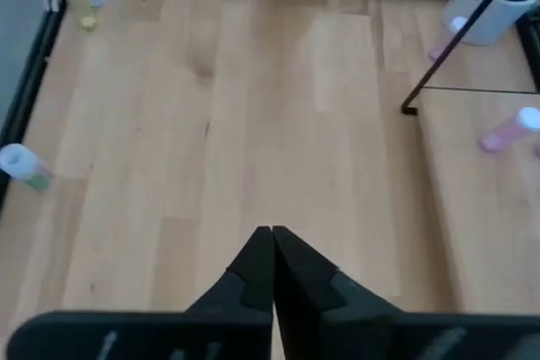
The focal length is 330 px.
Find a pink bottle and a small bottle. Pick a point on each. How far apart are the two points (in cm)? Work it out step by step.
Pink bottle: pixel (528, 122), depth ≈ 34.4 cm
Small bottle: pixel (20, 164), depth ≈ 35.3 cm
Gap across the image ≈ 53.9 cm
Depth gap = 35.3 - 34.4 = 0.9 cm
Total distance = √(gap across the image² + depth gap²) = √(53.9² + 0.9²) = 53.9 cm
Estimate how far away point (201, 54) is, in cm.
48.7
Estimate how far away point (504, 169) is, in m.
0.39
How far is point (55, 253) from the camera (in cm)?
37.7
